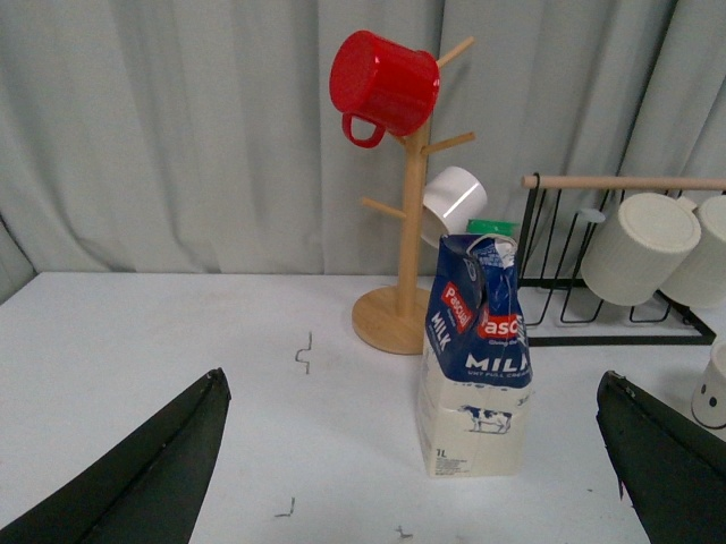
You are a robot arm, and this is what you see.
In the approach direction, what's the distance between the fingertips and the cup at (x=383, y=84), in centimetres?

30 cm.

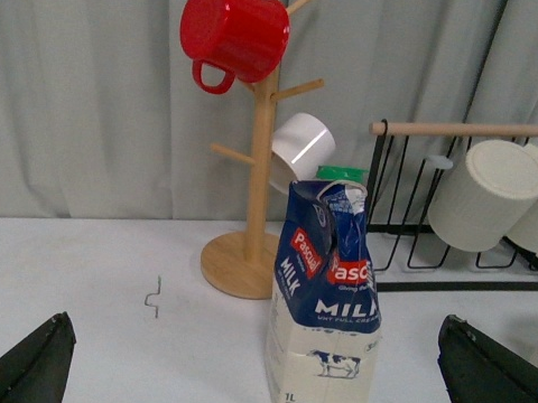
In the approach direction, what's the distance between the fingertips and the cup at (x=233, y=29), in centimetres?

30 cm.

